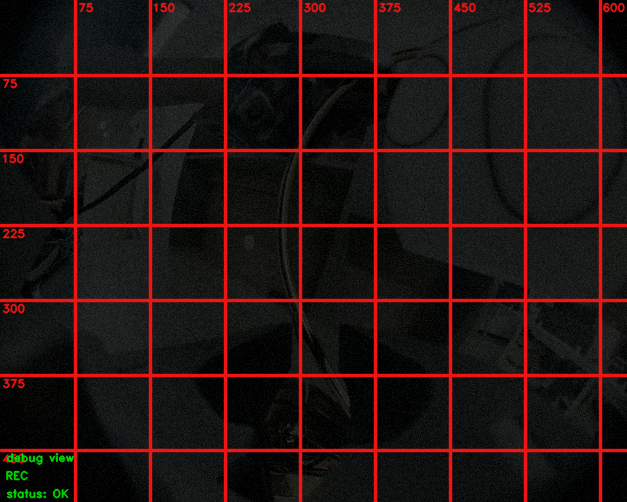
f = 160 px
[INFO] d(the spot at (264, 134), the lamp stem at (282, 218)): 5 in
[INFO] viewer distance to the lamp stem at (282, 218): 4 in
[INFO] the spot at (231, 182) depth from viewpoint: 19 in
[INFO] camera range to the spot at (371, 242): 13 in
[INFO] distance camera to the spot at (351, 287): 14 in
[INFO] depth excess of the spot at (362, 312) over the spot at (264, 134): 8 in
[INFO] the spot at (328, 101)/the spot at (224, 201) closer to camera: the spot at (328, 101)
